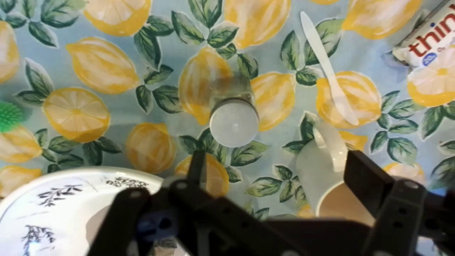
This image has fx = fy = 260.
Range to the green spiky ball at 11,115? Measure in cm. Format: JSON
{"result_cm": 31.0}

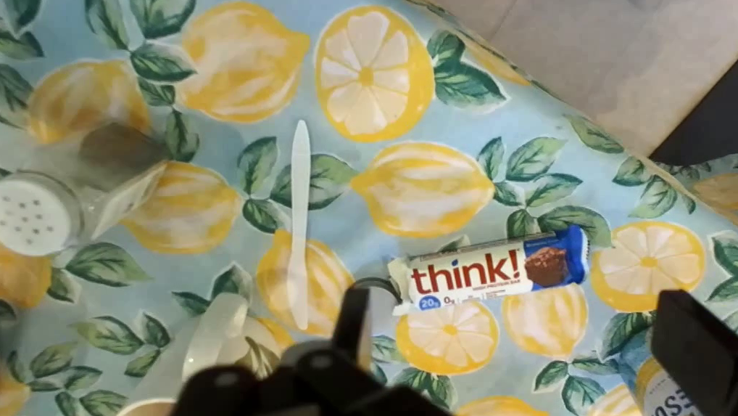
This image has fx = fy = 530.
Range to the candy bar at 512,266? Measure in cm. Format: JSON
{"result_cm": 35.6}

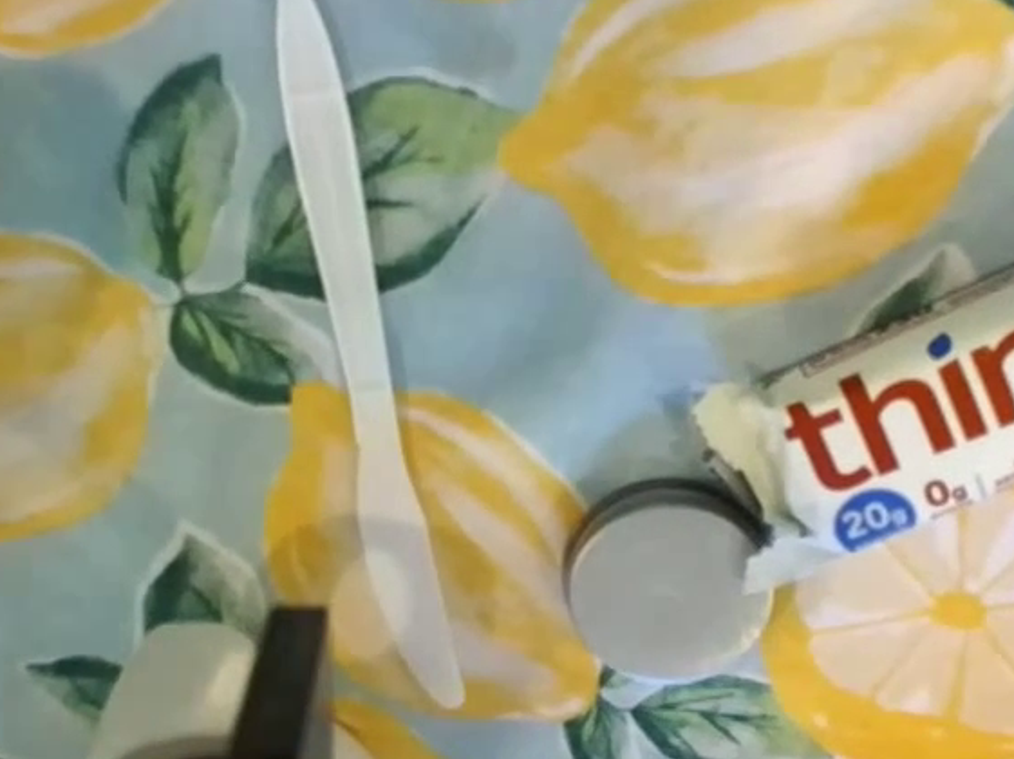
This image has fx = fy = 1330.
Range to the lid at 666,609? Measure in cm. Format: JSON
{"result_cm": 28.0}

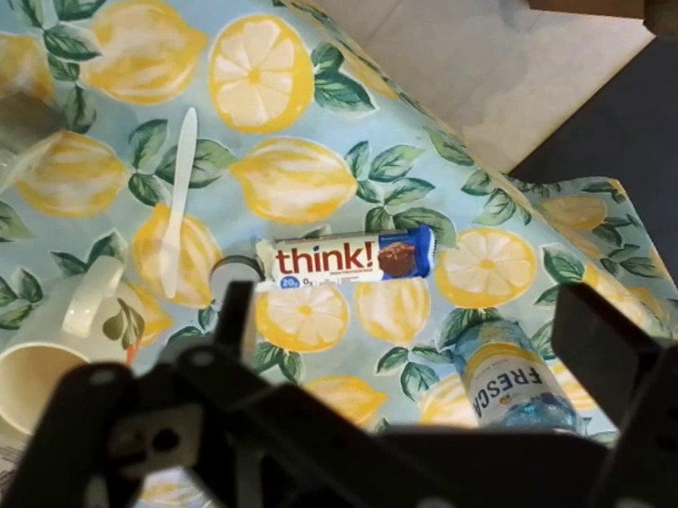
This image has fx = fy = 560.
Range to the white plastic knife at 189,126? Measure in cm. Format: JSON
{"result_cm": 40.1}

